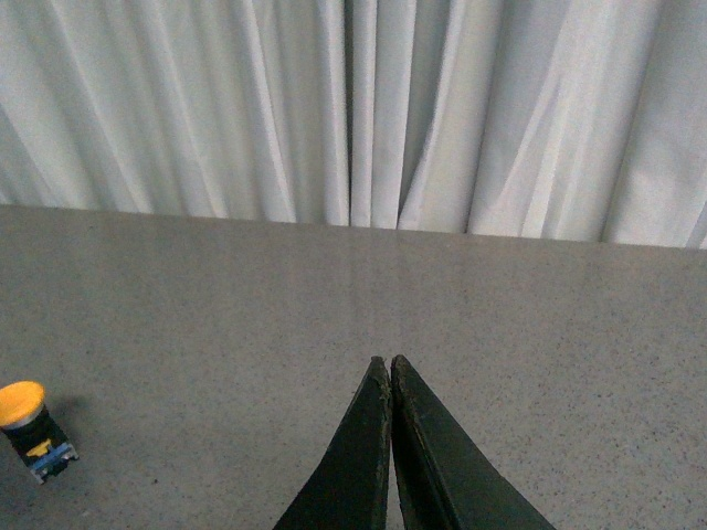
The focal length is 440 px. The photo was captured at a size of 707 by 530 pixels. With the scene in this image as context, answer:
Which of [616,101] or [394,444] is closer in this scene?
[394,444]

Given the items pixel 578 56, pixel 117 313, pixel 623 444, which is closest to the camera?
pixel 623 444

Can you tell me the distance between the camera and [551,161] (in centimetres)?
54.8

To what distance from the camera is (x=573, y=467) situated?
32.9cm

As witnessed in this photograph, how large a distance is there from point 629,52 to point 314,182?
1.407 ft

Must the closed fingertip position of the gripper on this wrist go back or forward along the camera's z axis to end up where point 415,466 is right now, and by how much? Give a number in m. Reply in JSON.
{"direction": "back", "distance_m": 0.026}

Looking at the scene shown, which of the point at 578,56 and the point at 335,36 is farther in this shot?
the point at 335,36

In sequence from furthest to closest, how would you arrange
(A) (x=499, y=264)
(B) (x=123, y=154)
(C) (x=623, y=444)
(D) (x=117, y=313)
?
(B) (x=123, y=154) > (A) (x=499, y=264) > (D) (x=117, y=313) > (C) (x=623, y=444)

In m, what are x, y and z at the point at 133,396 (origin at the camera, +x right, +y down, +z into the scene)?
(-0.203, 0.117, 0.402)

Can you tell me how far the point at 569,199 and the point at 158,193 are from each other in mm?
641

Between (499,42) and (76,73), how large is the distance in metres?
0.577

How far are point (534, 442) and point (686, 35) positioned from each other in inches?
17.59

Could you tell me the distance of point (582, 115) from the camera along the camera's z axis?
52.6 cm

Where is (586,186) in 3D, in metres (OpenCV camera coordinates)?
(0.312, -0.113, 0.588)

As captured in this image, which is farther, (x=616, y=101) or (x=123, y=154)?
(x=123, y=154)

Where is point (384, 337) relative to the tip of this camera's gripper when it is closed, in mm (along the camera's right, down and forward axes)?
(25, 48, 363)

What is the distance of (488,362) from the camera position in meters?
0.427

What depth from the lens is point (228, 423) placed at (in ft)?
1.230

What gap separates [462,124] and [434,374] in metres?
0.332

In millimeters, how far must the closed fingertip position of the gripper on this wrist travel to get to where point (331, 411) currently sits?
302

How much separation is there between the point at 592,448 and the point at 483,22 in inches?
17.60

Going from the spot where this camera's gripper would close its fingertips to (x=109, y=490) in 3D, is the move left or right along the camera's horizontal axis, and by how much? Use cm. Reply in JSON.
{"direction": "left", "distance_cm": 18.9}

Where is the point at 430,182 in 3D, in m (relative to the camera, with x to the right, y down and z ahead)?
(0.107, -0.122, 0.615)

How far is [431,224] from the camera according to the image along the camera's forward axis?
66.1 centimetres

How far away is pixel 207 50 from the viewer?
0.594 m

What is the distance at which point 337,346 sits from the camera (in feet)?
1.490

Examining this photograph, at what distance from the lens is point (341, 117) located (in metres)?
0.581
